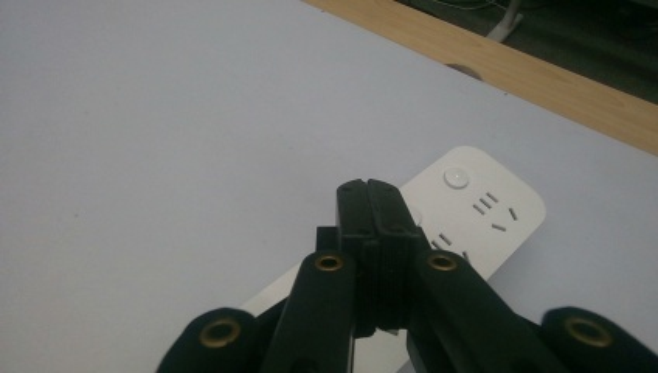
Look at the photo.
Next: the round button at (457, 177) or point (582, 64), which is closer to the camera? The round button at (457, 177)
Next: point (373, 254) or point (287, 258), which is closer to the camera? Point (373, 254)
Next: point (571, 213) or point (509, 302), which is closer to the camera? Point (509, 302)
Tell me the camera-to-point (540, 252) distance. 21 cm
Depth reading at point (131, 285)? 19 cm
